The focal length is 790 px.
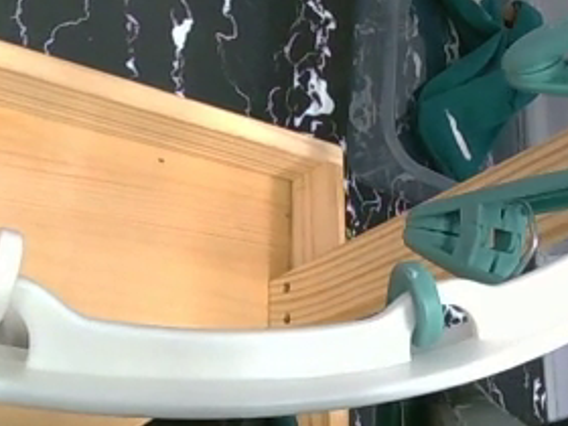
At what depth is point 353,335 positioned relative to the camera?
11.3 centimetres

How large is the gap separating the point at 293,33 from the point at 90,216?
248mm

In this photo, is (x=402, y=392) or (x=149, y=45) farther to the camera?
(x=149, y=45)

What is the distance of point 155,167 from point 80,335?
1.455 feet

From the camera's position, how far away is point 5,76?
1.533ft

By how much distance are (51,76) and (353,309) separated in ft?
0.729

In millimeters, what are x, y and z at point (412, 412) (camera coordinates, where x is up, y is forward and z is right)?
(-30, 115, 19)

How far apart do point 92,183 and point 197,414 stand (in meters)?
0.425

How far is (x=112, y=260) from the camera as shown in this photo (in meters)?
0.507

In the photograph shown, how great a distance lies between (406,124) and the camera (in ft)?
2.293

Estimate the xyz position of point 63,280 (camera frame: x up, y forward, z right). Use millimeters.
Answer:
(-41, 486, -131)

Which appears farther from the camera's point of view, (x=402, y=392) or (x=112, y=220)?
(x=112, y=220)

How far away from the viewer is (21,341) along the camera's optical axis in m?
0.107

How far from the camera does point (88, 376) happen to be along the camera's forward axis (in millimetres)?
105

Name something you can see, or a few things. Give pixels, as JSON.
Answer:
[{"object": "hanger", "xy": [214, 358]}]

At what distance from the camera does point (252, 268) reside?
563 mm

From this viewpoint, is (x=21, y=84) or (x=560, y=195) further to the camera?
(x=21, y=84)

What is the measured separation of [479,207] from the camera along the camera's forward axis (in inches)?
5.02
